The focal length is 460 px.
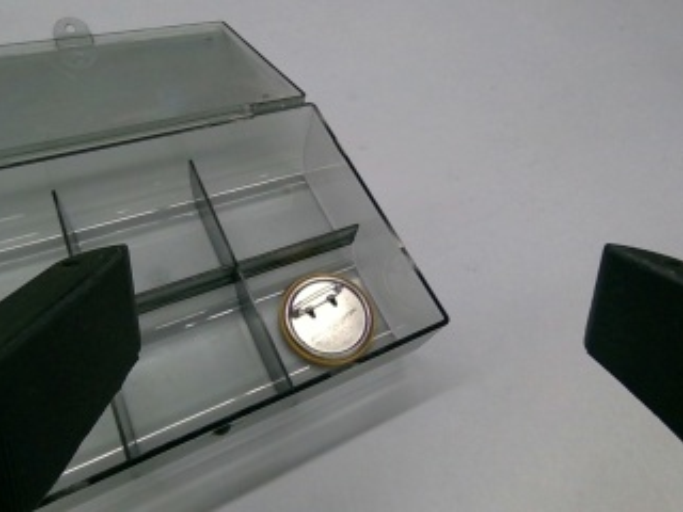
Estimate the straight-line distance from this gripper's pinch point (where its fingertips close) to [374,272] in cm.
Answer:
10.0

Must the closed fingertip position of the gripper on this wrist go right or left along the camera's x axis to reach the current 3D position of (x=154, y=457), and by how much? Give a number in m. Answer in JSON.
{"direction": "left", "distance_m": 0.063}

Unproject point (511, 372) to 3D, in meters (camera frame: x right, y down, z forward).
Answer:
(0.080, 0.055, 0.221)

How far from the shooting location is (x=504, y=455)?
0.200 meters

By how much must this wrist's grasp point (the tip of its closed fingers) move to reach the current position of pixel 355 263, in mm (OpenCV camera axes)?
(-1, -3, 114)

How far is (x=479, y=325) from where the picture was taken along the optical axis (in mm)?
230

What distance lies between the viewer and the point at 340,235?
21.5cm

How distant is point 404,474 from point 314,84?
227mm

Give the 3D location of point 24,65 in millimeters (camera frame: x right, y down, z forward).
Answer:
(-173, -104, 245)

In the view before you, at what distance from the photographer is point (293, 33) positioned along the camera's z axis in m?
0.312

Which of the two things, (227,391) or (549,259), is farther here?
(549,259)

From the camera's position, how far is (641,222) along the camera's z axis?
0.972 ft

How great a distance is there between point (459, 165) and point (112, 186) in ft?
0.641

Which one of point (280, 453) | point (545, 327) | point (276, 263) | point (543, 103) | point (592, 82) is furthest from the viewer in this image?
point (592, 82)

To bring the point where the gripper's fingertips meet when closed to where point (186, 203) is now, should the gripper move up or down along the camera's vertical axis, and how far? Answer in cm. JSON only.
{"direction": "up", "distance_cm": 3.2}

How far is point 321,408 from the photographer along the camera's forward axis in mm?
192

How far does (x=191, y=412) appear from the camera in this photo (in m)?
0.178

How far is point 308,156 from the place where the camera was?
0.238 metres

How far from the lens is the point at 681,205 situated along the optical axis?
1.035 feet

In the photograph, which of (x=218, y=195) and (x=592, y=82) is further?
(x=592, y=82)

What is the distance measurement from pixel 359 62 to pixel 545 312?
198mm

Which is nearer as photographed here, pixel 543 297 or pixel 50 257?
pixel 50 257

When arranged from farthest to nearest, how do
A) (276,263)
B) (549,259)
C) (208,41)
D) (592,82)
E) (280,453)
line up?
(592,82) → (208,41) → (549,259) → (276,263) → (280,453)

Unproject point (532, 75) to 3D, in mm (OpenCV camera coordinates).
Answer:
(144, -136, 351)

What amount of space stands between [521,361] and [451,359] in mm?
37

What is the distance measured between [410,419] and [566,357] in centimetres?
9.1

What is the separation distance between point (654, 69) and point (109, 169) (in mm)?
442
